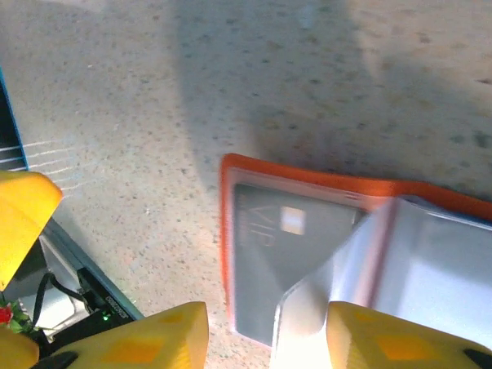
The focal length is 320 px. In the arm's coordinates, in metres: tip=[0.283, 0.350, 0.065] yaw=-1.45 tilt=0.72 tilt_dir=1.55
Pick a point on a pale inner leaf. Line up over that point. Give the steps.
Pale inner leaf: at (424, 270)
Spot straight below the gripper: (332, 264)
Gap right in the picture ~ 0.028 m
Gap up in the picture ~ 0.002 m
Picture right, in the arm's axes = (cos(yaw), sin(yaw)) = (cos(-1.45), sin(-1.45)) = (0.121, -0.993)
Picture up, in the arm's axes = (-sin(yaw), cos(yaw)) = (0.993, 0.121)
Move = gap right * picture right + gap up * picture up = 0.028 * (0.121, -0.993) + 0.002 * (0.993, 0.121) = (0.005, -0.028) m
New position = tip + move = (0.283, 0.350) + (0.005, -0.028) = (0.288, 0.322) m
Length of the move = sqrt(0.005**2 + (-0.028)**2) = 0.028 m
Already lined up (within 0.02 m)? 0.028 >= 0.02, so no
